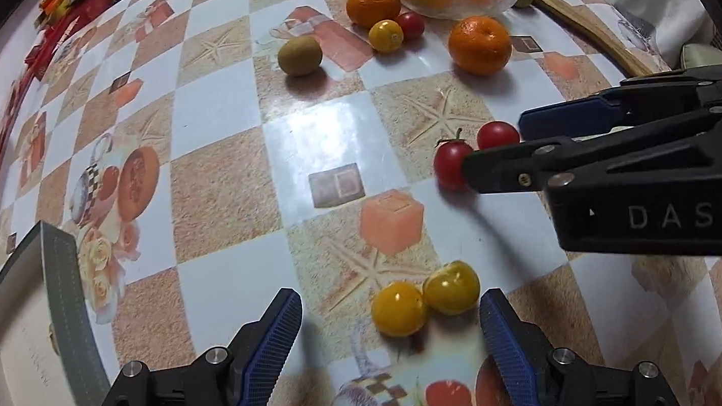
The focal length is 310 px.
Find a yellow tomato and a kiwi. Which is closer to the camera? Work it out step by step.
Yellow tomato: pixel (396, 307), depth ≈ 11.4 cm
Kiwi: pixel (301, 55), depth ≈ 15.9 cm
Comparison: 11.4 < 15.9
Answer: yellow tomato
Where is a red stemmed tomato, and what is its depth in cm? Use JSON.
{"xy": [447, 160], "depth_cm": 14.0}
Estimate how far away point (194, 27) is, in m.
0.204
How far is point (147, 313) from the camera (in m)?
0.123
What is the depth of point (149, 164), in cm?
15.4
